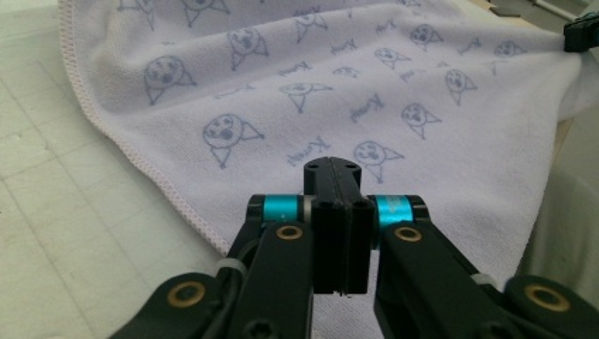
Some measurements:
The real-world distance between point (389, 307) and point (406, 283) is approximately 1.5 cm.
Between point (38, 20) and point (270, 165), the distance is 18.0 cm.
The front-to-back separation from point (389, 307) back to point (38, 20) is 12.2 cm.
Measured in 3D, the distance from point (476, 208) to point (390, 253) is 12.2 cm.
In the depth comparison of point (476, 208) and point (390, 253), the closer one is point (390, 253).
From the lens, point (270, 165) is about 16.1 cm away.
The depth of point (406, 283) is 6.1 cm.
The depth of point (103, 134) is 15.1 cm.
